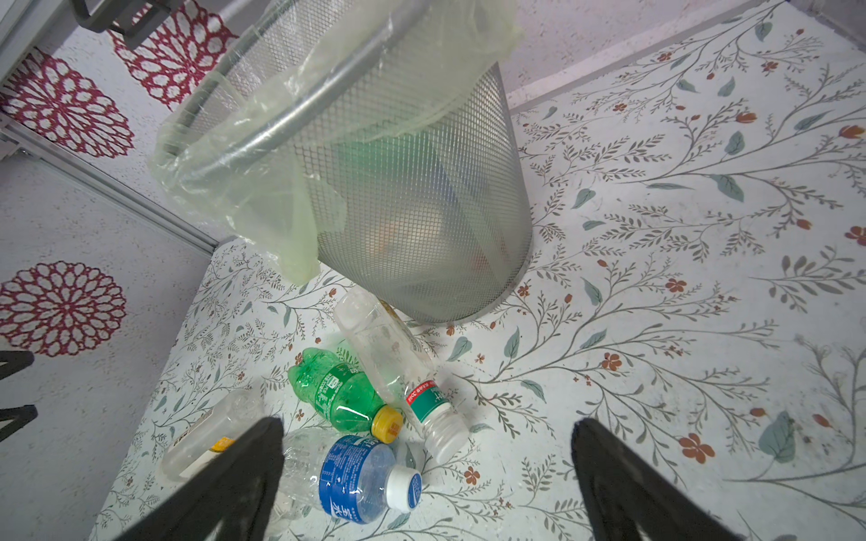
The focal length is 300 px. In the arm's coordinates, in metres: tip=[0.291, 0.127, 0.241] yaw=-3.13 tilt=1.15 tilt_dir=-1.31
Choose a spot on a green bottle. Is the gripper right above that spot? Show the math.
Green bottle: at (329, 384)
Spot straight below the gripper: (556, 469)
Error right in the image: about -0.211 m
Error up in the image: about 0.078 m
Image right, in the arm's axes = (cos(yaw), sin(yaw)) = (cos(-3.13), sin(-3.13)) = (-1.000, -0.012)
Image up, in the arm's axes = (-sin(yaw), cos(yaw)) = (0.012, -1.000)
Move = error right * image right + error up * image up = -0.211 * (-1.000, -0.012) + 0.078 * (0.012, -1.000) = (0.212, -0.075) m
Target = tip + move = (0.291, 0.127) + (0.212, -0.075) = (0.503, 0.052) m
Distance to move = sqrt(0.212^2 + (-0.075)^2) = 0.225 m
Lined up (within 0.02 m)? 0.225 >= 0.02, so no
